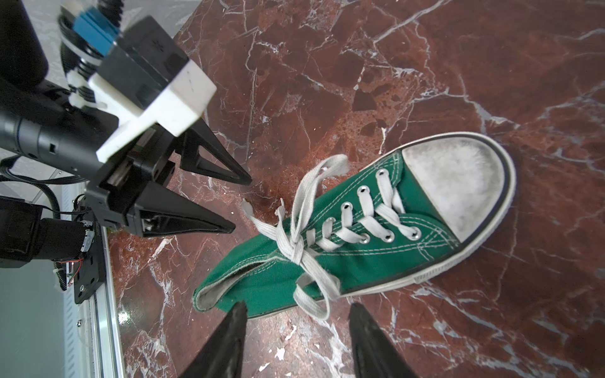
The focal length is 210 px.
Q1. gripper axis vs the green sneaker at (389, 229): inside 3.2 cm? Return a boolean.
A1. False

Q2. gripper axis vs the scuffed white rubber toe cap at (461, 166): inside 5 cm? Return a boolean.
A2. False

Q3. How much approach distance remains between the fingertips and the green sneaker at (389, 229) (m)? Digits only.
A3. 0.063

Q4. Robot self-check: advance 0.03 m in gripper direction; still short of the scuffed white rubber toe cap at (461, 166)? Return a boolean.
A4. True

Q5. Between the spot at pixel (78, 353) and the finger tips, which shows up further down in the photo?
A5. The spot at pixel (78, 353)

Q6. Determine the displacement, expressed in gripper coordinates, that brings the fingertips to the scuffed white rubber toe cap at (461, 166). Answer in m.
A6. right 0.112, up 0.037 and forward 0.070

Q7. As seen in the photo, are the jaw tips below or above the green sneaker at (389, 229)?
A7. Below

